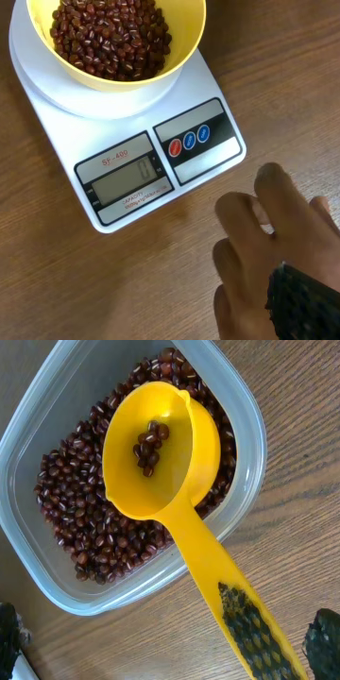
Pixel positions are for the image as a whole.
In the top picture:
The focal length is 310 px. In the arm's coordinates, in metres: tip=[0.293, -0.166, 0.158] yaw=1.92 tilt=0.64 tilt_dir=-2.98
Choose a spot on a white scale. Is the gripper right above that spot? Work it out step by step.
White scale: at (131, 150)
Going straight down, the gripper lands at: (102, 243)
Error right in the picture ~ 0.021 m
Error up in the picture ~ 0.075 m
Picture right, in the arm's axes = (cos(yaw), sin(yaw)) = (cos(1.92), sin(1.92)) = (-0.342, 0.940)
Picture up, in the arm's axes = (-sin(yaw), cos(yaw)) = (-0.940, -0.342)
Move = error right * picture right + error up * picture up = 0.021 * (-0.342, 0.940) + 0.075 * (-0.940, -0.342) = (-0.078, -0.006) m
Target = tip + move = (0.293, -0.166) + (-0.078, -0.006) = (0.215, -0.172) m
Length of the move = sqrt((-0.078)**2 + (-0.006)**2) = 0.078 m
Lined up (within 0.02 m)? 0.078 >= 0.02, so no
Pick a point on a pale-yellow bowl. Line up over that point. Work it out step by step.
Pale-yellow bowl: at (111, 47)
Going straight down, the gripper lands at: (102, 243)
Error right in the picture ~ 0.001 m
Error up in the picture ~ 0.145 m
Picture right, in the arm's axes = (cos(yaw), sin(yaw)) = (cos(1.92), sin(1.92)) = (-0.342, 0.940)
Picture up, in the arm's axes = (-sin(yaw), cos(yaw)) = (-0.940, -0.342)
Move = error right * picture right + error up * picture up = 0.001 * (-0.342, 0.940) + 0.145 * (-0.940, -0.342) = (-0.137, -0.049) m
Target = tip + move = (0.293, -0.166) + (-0.137, -0.049) = (0.156, -0.215) m
Length of the move = sqrt((-0.137)**2 + (-0.049)**2) = 0.145 m
Lined up to begin with (within 0.02 m)? 0.145 >= 0.02, so no
